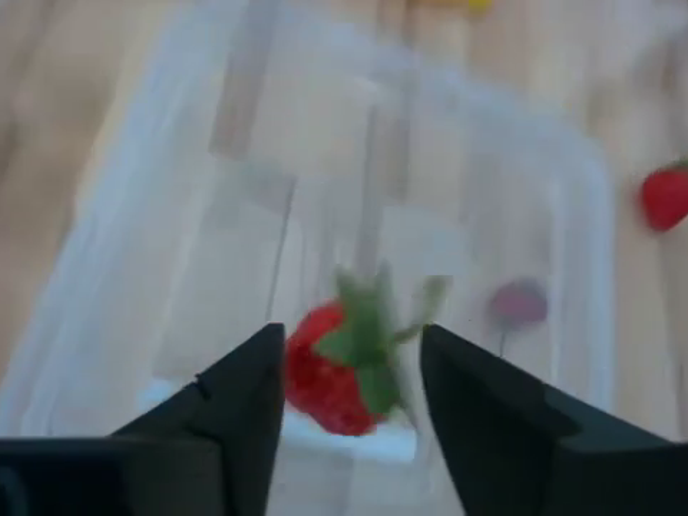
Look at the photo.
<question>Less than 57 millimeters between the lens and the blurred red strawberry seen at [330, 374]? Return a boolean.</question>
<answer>False</answer>
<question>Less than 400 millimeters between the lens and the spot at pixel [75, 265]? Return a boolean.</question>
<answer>True</answer>
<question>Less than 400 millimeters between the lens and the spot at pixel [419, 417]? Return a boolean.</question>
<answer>True</answer>
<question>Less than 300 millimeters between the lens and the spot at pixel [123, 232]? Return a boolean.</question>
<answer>True</answer>
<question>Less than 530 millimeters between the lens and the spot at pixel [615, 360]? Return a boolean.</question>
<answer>True</answer>
